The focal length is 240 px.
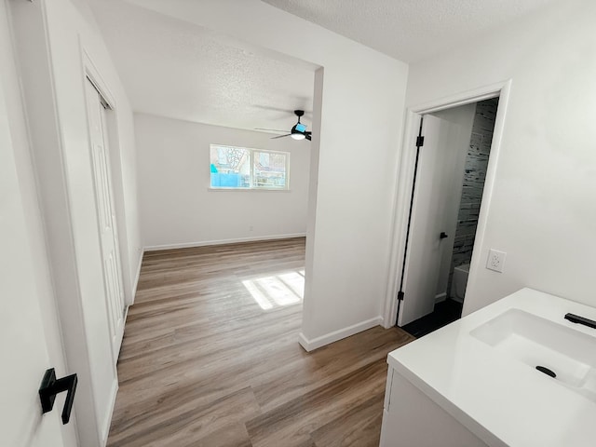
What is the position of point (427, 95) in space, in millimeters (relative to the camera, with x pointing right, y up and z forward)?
(1053, 1038, 1963)

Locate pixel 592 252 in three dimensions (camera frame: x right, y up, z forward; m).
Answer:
(1.52, -0.15, 1.25)

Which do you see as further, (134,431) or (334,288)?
(334,288)

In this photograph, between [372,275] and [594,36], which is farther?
[372,275]

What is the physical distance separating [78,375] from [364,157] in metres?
2.21

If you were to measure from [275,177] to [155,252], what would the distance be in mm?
2926

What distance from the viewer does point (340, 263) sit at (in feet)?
6.92

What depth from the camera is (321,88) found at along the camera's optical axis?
5.74 ft

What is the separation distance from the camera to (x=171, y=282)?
3318 mm

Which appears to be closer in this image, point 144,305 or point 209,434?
point 209,434

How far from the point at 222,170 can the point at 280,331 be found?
3.76 metres

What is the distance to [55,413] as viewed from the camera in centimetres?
63

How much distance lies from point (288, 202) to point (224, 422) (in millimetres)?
4773

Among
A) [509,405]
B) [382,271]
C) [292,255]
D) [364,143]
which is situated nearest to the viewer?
[509,405]

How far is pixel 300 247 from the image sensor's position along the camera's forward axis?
5301 millimetres

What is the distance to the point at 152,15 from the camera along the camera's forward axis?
1.28m

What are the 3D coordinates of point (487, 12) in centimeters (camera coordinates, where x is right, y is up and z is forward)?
(111, 123, 142)

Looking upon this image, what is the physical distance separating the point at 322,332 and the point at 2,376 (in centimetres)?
202

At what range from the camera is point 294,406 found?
1599mm

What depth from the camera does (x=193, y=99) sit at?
322 cm

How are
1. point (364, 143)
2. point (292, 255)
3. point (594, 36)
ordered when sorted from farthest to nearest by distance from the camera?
point (292, 255)
point (364, 143)
point (594, 36)

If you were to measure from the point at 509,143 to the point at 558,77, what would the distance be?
0.37 metres

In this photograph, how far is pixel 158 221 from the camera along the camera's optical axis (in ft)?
15.1
